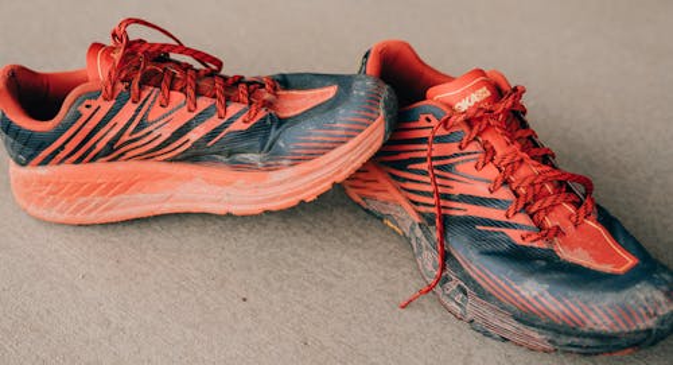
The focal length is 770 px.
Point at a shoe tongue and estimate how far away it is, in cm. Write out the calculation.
Pixel: (465, 90)
Opposite edges: (426, 96), (496, 88)
Size in pixels = √((496 − 426)² + (96 − 88)²) = 70 px
True size ≈ 5.1 cm
Depth = focal length × true size / size in pixels = 770 × 5.1 / 70 = 56.1 cm
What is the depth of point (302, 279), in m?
0.58
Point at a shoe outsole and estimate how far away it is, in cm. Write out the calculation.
Pixel: (185, 183)
Opposite edges: (18, 202), (376, 151)
Size in pixels = √((376 − 18)² + (202 − 151)²) = 362 px
True size ≈ 27.9 cm
Depth = focal length × true size / size in pixels = 770 × 27.9 / 362 = 59.3 cm
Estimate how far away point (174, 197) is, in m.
0.60
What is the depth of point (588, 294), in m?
0.49
